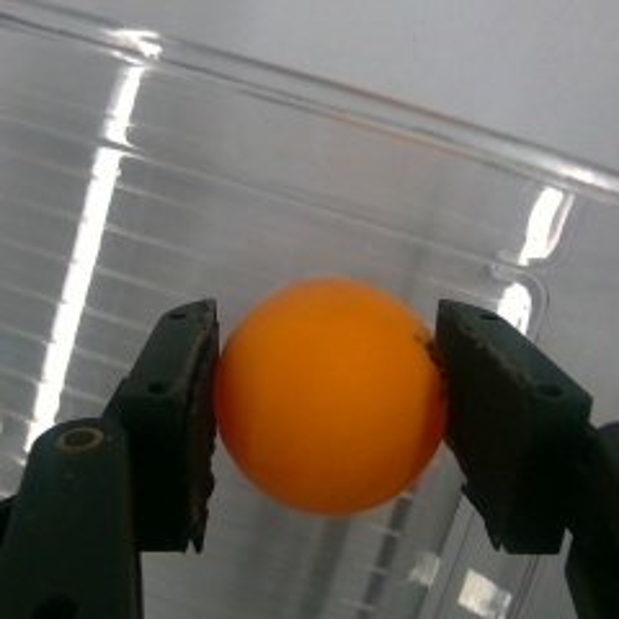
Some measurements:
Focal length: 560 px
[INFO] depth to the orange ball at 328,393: 76 millimeters
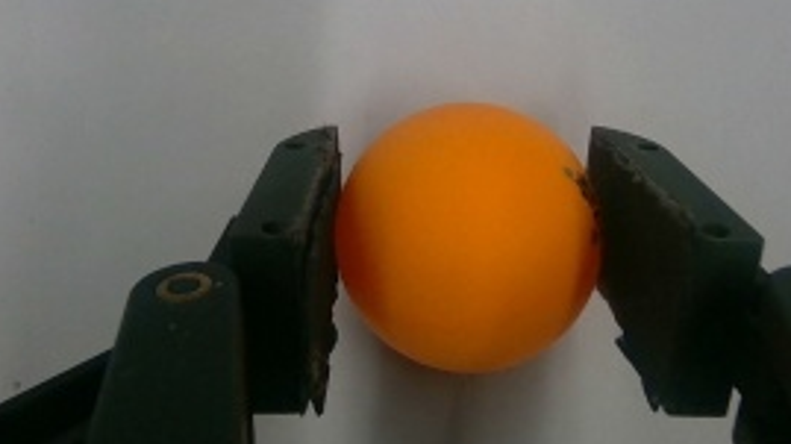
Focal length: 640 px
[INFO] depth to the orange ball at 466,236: 73 millimeters
